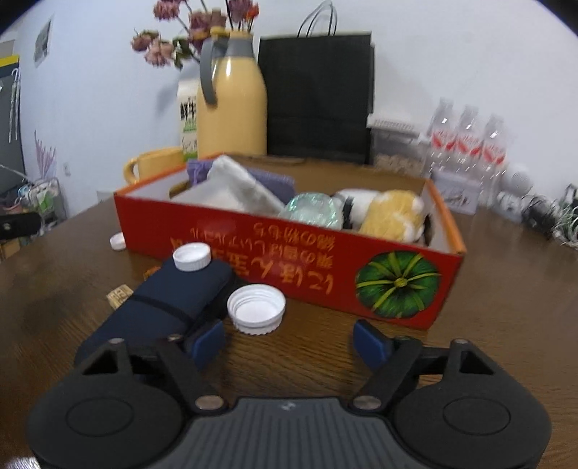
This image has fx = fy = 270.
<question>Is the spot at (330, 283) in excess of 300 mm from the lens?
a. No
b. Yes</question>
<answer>a</answer>
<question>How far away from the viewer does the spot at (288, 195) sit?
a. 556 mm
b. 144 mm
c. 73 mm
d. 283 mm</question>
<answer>d</answer>
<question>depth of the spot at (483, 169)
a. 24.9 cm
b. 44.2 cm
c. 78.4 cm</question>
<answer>b</answer>
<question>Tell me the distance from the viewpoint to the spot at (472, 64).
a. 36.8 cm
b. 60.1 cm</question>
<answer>a</answer>
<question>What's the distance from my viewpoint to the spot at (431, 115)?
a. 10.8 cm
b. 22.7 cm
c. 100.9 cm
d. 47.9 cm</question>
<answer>d</answer>
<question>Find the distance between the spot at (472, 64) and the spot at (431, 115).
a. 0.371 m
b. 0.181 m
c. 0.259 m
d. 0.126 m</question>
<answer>b</answer>
